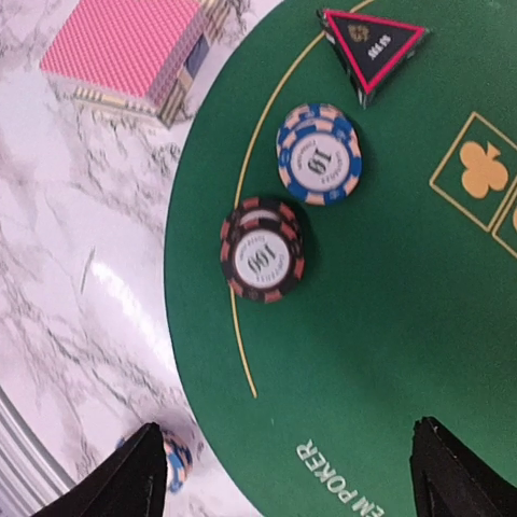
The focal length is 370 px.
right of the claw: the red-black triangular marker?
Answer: yes
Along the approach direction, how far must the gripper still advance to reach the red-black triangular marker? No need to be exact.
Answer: 15cm
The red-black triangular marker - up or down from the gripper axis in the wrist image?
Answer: up
